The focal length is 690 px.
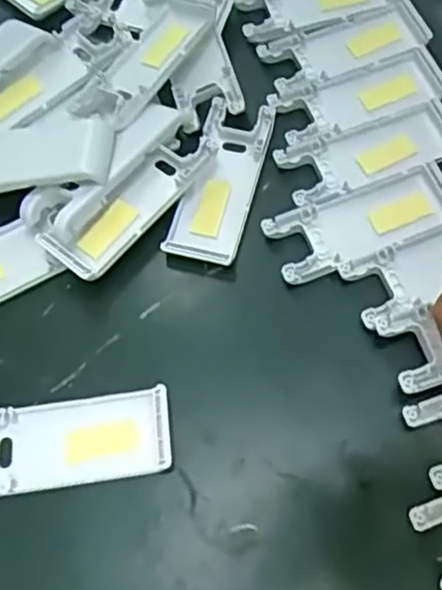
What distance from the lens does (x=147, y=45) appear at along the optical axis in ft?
1.356

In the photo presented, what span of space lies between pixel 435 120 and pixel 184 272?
17.3cm

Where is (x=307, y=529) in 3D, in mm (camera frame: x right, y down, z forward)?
(40, 107, 326)

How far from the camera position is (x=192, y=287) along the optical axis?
1.216ft

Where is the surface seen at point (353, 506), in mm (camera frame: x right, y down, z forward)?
(62, 98, 327)

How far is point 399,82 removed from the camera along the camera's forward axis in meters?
0.411

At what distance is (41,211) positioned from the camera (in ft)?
1.237

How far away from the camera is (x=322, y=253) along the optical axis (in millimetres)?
373

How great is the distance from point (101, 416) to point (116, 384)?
0.019 meters

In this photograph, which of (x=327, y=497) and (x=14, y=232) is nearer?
(x=327, y=497)

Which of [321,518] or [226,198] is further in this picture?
[226,198]

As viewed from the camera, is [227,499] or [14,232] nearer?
[227,499]

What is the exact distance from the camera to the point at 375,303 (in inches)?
14.12

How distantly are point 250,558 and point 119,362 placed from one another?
11.4 centimetres

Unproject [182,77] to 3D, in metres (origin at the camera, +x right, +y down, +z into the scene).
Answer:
(-0.024, -0.133, 0.414)

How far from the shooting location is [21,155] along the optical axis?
374mm

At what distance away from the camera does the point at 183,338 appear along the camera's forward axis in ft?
1.200

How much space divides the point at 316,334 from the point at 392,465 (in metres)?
0.073

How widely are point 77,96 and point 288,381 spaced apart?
0.675 ft

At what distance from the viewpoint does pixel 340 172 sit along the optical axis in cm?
39.1

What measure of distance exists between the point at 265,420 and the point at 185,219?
4.64 inches
